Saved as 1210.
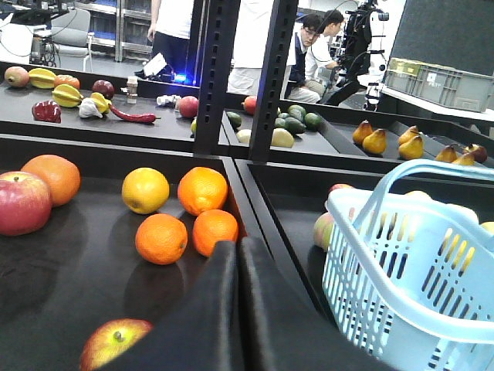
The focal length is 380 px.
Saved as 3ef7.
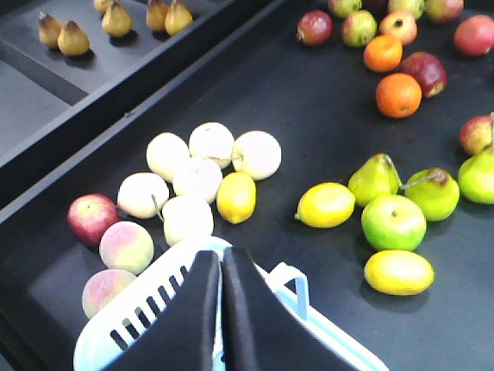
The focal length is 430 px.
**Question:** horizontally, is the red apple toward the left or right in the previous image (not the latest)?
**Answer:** Left.

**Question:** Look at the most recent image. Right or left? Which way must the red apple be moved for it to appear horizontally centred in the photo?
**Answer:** Right.

